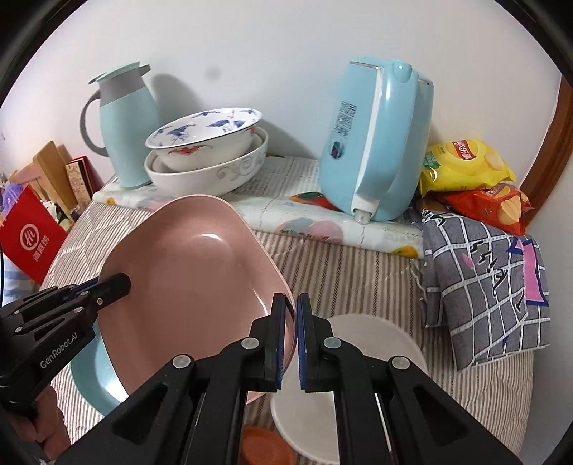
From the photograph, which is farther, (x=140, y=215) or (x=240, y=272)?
(x=140, y=215)

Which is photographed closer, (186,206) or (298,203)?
(186,206)

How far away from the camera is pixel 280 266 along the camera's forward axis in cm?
25.7

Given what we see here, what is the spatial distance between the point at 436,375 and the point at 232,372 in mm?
235

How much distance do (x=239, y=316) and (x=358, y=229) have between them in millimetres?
169

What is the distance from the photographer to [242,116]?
0.327 m

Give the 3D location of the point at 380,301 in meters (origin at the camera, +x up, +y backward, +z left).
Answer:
(-0.066, -0.231, -0.102)

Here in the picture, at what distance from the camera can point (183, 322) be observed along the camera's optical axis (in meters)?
0.154

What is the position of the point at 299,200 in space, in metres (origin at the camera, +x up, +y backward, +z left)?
(0.064, -0.318, -0.013)

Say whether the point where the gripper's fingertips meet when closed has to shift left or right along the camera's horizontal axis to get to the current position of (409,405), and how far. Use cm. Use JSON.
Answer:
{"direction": "right", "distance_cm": 3.4}

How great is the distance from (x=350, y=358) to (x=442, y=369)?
0.210 meters

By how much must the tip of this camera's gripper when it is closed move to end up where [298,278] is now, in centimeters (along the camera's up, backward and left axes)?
(-0.3, -11.9, -0.7)

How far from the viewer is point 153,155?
0.290m

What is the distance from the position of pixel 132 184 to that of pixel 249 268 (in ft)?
1.177

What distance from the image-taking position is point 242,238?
0.157 meters

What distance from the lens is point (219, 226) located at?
6.68 inches

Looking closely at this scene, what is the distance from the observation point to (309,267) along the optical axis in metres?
0.258

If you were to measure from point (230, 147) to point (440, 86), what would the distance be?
355 mm

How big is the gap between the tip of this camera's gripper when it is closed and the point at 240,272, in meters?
0.055

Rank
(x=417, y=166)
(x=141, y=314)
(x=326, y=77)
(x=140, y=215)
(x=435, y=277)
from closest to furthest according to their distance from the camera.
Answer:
(x=141, y=314) < (x=435, y=277) < (x=417, y=166) < (x=326, y=77) < (x=140, y=215)

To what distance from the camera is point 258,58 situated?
26.4 cm

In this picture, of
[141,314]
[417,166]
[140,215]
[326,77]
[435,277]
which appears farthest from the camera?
[140,215]

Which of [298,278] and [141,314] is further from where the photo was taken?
[298,278]

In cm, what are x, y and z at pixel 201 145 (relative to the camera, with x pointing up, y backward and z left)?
(11.7, -22.8, 10.6)

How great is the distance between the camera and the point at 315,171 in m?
0.369

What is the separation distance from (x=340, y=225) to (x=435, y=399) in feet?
0.732

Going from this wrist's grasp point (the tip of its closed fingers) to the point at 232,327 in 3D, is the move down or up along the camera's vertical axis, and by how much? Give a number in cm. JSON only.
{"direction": "down", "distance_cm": 2.6}
